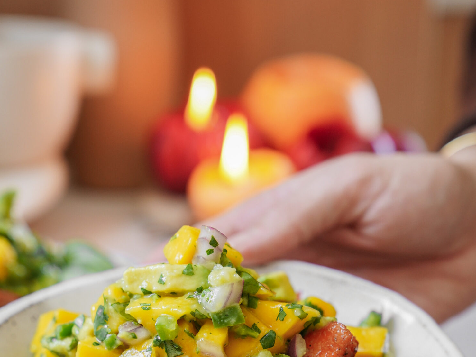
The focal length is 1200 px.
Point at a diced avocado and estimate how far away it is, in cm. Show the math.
Position in the image: (164, 279)
Edge pixels: (121, 281), (207, 277)
Apparent size = √((207 − 121)² + (281 − 277)²) = 86 px
Actual size ≈ 3.3 cm
Distance = focal length × actual size ÷ apparent size = 1200 × 3.3 ÷ 86 = 46.0 cm
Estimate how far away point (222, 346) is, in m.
0.45
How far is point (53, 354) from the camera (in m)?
0.49
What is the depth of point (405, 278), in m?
0.67
